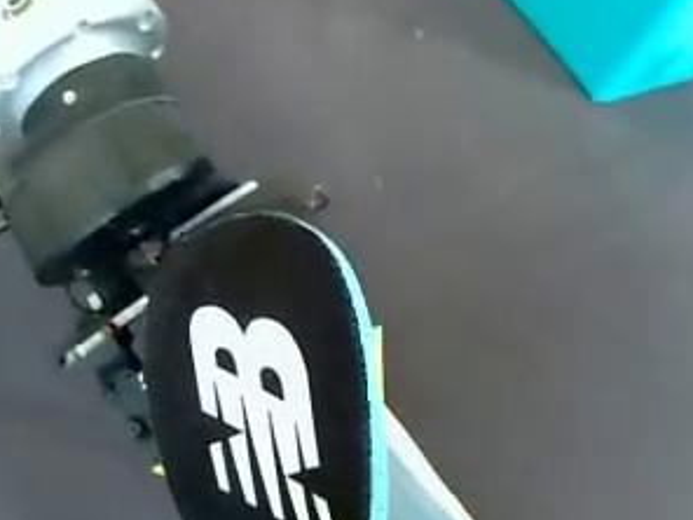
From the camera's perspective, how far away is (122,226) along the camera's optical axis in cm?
13.3

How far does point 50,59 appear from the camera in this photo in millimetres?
156

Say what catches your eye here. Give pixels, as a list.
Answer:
- insole (263, 394)

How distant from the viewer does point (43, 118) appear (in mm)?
162

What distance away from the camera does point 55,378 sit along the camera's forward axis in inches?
10.00

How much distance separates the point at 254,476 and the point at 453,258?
18.5 cm

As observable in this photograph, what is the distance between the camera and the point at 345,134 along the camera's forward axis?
0.982 ft

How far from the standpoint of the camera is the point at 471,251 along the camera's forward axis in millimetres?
275

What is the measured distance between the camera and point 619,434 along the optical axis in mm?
241

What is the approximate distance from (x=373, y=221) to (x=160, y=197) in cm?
16.1

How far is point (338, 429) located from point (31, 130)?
6.57 inches

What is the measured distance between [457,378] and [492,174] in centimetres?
12.6

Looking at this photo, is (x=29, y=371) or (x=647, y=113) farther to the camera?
(x=647, y=113)

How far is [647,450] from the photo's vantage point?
0.778ft

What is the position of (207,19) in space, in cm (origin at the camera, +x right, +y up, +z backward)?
(-10.5, 18.8, -33.6)

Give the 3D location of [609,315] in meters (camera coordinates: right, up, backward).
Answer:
(0.156, -0.027, -0.263)

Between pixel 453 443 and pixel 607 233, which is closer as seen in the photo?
pixel 453 443

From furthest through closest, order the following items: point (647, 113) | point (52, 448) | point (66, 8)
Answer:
1. point (647, 113)
2. point (52, 448)
3. point (66, 8)
